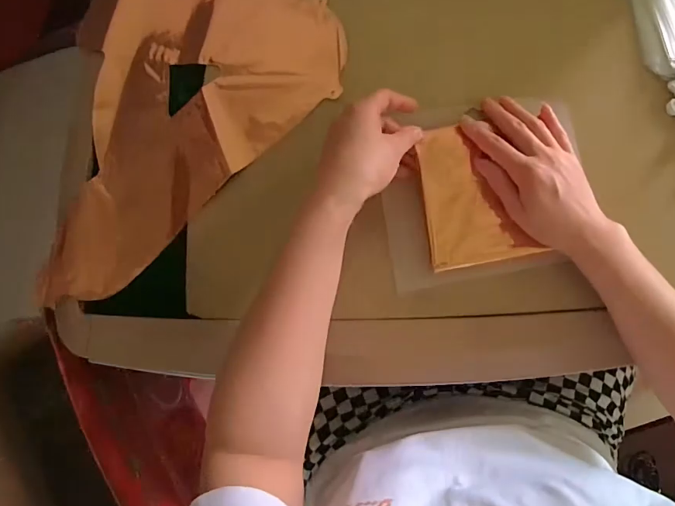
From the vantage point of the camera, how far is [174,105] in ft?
1.527

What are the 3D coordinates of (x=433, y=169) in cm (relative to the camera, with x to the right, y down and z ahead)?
(8.2, -7.2, 40.0)

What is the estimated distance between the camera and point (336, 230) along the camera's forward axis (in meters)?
0.335

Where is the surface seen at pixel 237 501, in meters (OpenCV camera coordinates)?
(-0.073, 0.156, 0.273)

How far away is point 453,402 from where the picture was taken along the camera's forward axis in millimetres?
505

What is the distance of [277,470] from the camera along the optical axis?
320mm

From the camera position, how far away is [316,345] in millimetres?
352

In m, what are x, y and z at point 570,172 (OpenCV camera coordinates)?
(0.195, -0.069, 0.365)

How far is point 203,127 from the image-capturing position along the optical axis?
17.76 inches

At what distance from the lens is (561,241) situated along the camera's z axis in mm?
356

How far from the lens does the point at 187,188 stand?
0.449m

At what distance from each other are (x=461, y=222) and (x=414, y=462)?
0.204m

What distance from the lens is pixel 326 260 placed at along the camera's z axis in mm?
338
